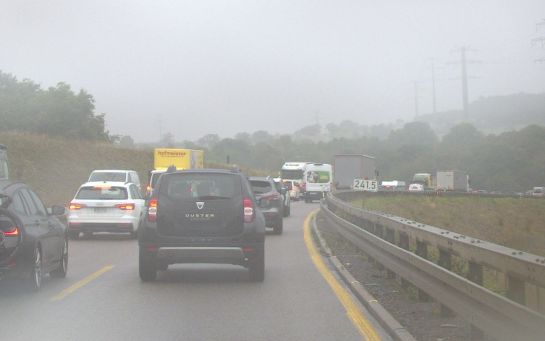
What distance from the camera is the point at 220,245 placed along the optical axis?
1995 cm

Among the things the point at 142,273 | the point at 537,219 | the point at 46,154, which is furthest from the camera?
the point at 142,273

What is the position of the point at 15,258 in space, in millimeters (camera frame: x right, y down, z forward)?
(-3048, 1033, 17331)

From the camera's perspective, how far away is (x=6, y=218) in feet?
55.9

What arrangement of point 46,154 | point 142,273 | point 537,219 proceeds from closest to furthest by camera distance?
point 537,219 < point 46,154 < point 142,273

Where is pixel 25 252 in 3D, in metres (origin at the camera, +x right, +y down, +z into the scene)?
(-2.91, 0.96, 17.21)

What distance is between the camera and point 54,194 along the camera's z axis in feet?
56.4

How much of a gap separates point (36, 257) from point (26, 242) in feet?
0.68

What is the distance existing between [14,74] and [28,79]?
7.0 inches

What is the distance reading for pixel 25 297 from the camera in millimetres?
17168

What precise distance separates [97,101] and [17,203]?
4.95 ft

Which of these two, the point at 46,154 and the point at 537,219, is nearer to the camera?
the point at 537,219

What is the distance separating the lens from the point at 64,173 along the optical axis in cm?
1717

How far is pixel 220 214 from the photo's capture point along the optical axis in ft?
65.6

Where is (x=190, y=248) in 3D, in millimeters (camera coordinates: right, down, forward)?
(-1115, 1055, 20044)

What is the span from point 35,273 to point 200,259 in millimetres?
3454

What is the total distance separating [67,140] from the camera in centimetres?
1712

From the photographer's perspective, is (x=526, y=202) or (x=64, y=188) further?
(x=64, y=188)

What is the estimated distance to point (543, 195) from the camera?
6.82 m

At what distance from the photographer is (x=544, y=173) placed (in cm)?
679

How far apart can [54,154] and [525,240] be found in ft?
36.3

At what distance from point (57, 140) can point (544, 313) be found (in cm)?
1106
